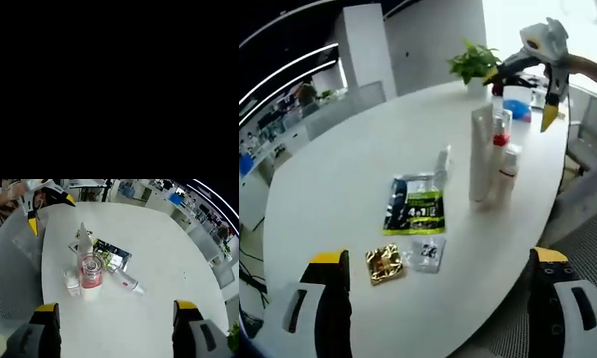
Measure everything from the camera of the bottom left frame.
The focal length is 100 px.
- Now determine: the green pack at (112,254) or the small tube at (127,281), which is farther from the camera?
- the green pack
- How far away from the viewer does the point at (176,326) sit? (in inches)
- around 2.7 in
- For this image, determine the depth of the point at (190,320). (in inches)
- around 2.3 in
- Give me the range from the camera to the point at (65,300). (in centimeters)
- around 23.4 cm
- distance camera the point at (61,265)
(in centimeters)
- around 28.1 cm
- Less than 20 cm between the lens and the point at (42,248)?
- no
